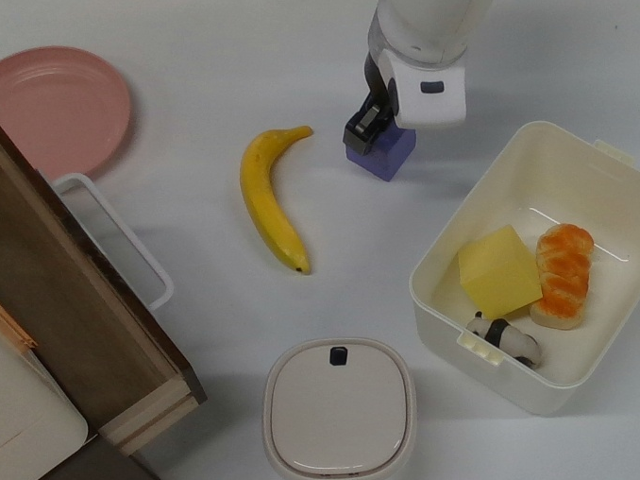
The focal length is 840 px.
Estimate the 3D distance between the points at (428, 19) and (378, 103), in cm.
16.8
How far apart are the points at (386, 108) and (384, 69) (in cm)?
8.6
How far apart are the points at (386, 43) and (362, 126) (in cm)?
11.9
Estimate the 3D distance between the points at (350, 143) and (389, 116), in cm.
5.1
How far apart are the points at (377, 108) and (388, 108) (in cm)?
1.3
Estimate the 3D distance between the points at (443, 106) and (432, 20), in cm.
9.2
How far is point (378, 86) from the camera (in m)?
0.808
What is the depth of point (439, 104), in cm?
74.8
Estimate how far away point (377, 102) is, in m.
0.832
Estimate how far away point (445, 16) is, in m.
0.669
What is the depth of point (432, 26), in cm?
68.3
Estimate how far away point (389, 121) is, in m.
0.871
